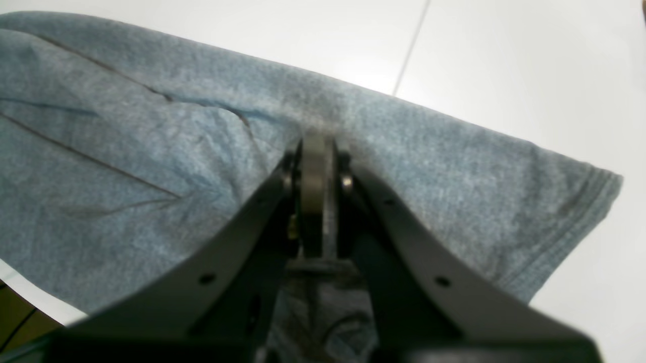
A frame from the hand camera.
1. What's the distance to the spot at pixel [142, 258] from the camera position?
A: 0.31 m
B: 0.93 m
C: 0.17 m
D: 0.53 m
C
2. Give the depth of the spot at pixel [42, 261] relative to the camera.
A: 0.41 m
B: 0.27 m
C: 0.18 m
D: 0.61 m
C
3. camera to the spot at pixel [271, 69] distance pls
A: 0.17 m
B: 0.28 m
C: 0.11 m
A
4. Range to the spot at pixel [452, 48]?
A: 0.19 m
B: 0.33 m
A
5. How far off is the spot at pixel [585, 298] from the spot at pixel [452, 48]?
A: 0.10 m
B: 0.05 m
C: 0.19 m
C
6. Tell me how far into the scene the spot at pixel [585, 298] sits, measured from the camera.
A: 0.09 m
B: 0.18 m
B
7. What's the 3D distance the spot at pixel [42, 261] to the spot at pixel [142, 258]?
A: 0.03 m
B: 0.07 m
B
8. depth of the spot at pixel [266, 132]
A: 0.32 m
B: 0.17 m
B
